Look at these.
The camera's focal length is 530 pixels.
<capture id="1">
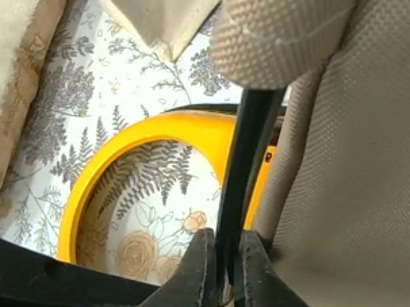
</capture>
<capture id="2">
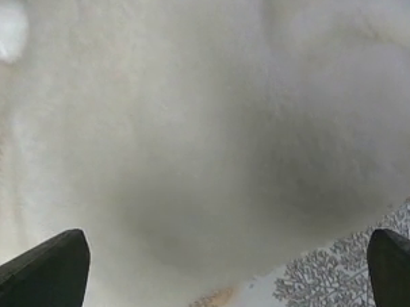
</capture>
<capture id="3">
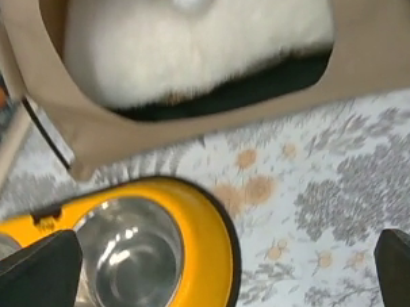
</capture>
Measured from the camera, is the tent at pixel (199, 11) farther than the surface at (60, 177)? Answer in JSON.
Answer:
{"estimate": false}
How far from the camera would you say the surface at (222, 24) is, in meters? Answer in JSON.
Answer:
{"estimate_m": 0.506}
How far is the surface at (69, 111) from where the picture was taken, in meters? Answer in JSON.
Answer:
{"estimate_m": 0.531}
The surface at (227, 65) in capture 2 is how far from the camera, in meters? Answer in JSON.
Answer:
{"estimate_m": 0.155}
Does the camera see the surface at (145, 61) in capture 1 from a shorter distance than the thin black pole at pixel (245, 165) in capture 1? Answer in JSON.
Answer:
{"estimate": false}
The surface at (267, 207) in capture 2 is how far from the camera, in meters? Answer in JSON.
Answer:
{"estimate_m": 0.156}
